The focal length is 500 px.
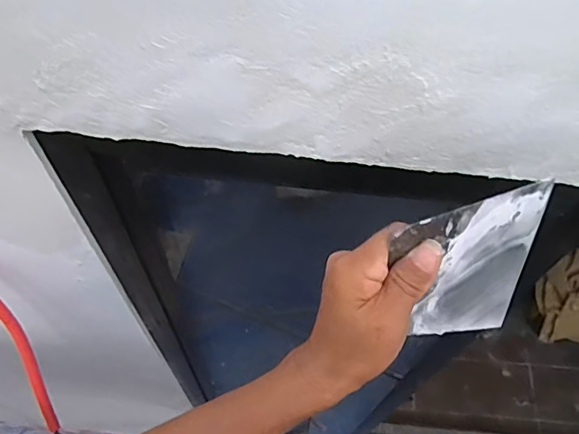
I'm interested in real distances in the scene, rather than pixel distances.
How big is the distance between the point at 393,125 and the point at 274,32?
5.22 inches

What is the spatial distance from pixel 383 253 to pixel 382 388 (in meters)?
2.313

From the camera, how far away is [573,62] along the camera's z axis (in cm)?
38.1

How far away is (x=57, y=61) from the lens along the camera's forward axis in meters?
0.431

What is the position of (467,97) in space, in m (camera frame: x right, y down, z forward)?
(0.142, -0.094, 0.416)

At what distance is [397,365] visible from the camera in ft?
7.514

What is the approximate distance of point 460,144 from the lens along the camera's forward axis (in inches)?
18.25

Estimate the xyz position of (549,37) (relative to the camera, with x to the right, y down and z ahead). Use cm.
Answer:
(18.0, -12.3, 36.6)

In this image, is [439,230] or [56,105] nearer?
[439,230]

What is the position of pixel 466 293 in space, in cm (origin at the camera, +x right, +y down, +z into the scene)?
(12.9, 5.7, 36.7)

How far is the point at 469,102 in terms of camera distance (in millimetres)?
419

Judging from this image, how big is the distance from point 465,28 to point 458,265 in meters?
0.165

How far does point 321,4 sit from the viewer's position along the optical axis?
36.4 cm

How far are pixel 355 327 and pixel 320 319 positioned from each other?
0.036 meters

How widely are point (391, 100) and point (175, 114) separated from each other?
0.633ft

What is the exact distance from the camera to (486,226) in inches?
12.55

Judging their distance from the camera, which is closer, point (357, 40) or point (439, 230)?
point (439, 230)

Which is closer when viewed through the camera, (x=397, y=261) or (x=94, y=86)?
(x=397, y=261)

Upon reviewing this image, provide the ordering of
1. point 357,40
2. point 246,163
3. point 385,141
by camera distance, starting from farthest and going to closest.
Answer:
point 246,163 > point 385,141 > point 357,40

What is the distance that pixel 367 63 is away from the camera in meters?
0.400

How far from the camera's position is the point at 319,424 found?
250.4 cm

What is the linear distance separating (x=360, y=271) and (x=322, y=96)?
0.176 meters

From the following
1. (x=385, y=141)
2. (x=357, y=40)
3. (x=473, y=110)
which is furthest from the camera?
(x=385, y=141)
